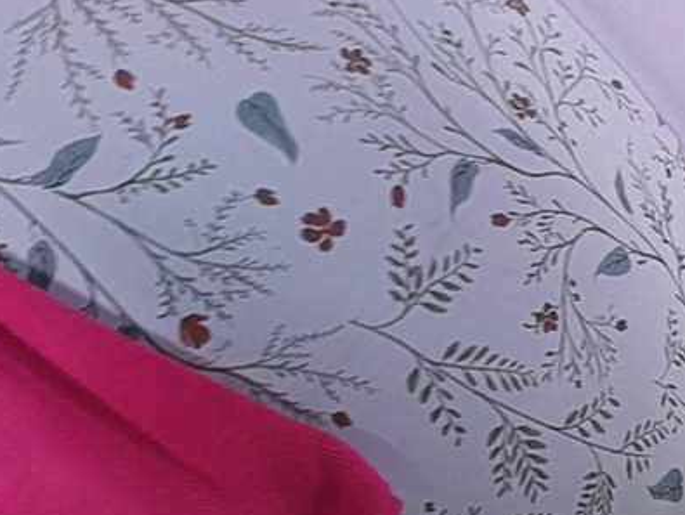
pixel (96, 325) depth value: 0.170 m
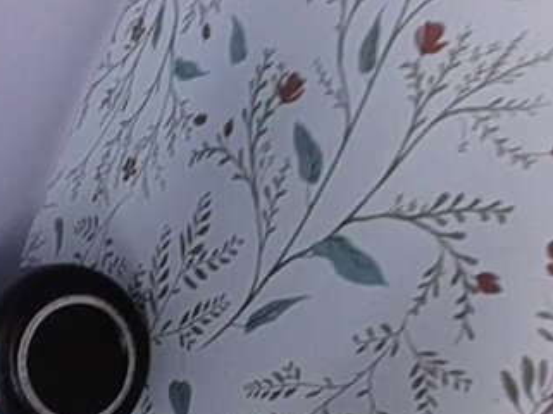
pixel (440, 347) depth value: 0.213 m
